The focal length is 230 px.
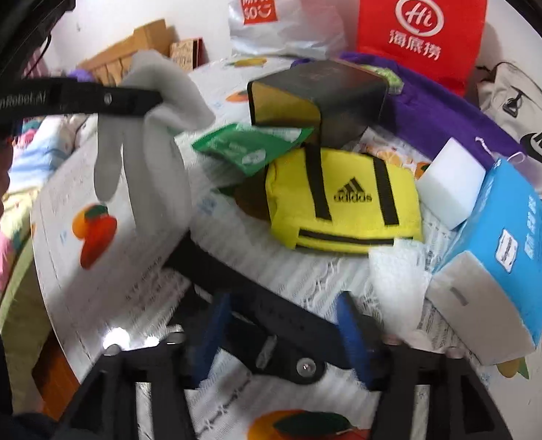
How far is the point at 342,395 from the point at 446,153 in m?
0.20

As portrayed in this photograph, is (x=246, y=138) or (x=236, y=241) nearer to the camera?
(x=236, y=241)

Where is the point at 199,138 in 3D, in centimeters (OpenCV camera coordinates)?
(-7.5, -8.5, 21.7)

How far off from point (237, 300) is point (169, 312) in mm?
45

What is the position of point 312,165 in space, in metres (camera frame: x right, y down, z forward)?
(0.028, -0.037, 0.149)

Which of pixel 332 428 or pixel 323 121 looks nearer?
pixel 332 428

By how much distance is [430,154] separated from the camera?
185 mm

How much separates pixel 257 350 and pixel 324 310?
0.04 m

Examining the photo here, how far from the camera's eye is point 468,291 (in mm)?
82

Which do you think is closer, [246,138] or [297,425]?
[297,425]

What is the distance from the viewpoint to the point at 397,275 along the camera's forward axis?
110 millimetres

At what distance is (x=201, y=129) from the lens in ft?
0.38

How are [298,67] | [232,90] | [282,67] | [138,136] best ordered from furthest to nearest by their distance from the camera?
[282,67] > [232,90] > [298,67] > [138,136]

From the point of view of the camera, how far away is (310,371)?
0.324 feet

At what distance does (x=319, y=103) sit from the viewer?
137 millimetres

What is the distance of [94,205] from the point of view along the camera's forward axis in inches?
7.00

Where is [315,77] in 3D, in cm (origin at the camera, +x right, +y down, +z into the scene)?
(3.5, -12.0, 15.9)

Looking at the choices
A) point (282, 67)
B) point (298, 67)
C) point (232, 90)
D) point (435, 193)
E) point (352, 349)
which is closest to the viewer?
point (352, 349)

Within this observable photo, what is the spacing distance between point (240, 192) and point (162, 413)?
0.15 metres

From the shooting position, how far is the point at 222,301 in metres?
0.10

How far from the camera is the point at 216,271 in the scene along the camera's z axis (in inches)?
5.30

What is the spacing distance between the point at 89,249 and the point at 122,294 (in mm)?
65

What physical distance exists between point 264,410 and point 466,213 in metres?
0.19
